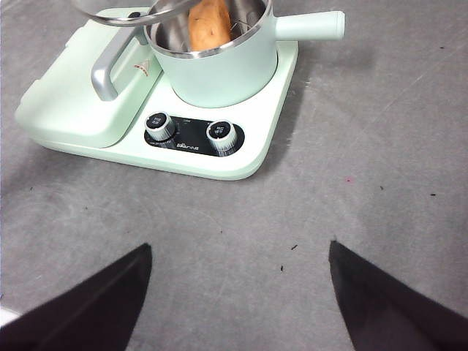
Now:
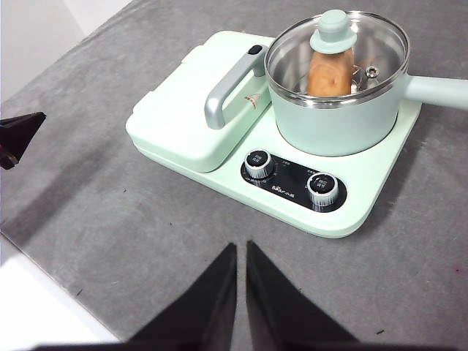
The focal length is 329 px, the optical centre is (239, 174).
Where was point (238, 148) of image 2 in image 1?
[138, 117]
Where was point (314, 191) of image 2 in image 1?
[214, 138]
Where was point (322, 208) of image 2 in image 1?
[225, 153]
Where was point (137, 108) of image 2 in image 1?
[25, 98]
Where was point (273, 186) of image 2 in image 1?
[178, 144]
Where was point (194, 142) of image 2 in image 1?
[90, 117]
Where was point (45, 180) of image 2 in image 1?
out of view
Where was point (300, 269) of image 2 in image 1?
[219, 215]
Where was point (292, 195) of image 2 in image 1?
[197, 148]
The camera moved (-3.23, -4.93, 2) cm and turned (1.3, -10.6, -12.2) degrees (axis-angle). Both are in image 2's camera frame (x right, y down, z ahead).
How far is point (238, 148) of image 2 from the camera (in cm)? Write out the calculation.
In image 1: (138, 117)
Lens distortion: small
Without the rotation = (138, 117) rotated by (-1.3, 10.6, 12.2) degrees = (214, 114)
Shift in y = 114 − 148 = -34 px
Pixels from centre = 114 − 174 = -60 px
Depth = (focal length × move down − pixels from centre × move ahead) / shift = (329 × (-4.93) − (-60) × 2) / (-34) = (-1621.97 − (-120)) / (-34) = -1501.97 / (-34) = 44.2 cm
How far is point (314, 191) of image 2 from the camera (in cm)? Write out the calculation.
In image 1: (214, 138)
Lens distortion: small
Without the rotation = (214, 138) rotated by (-1.3, 10.6, 12.2) degrees = (282, 147)
Shift in y = 147 − 191 = -44 px
Pixels from centre = 147 − 174 = -27 px
Depth = (focal length × move down − pixels from centre × move ahead) / shift = (329 × (-4.93) − (-27) × 2) / (-44) = (-1621.97 − (-54)) / (-44) = -1567.97 / (-44) = 35.6 cm
